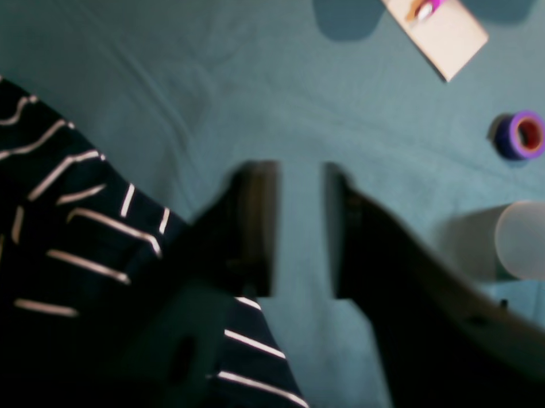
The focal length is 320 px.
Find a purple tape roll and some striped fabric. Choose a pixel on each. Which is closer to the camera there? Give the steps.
Purple tape roll: at (520, 140), depth ≈ 33.4 cm
Striped fabric: at (50, 234), depth ≈ 20.4 cm
Depths: 20.4 < 33.4
Closer to the camera: striped fabric
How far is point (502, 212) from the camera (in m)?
0.330
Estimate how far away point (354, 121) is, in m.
0.285
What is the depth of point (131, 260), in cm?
21.6
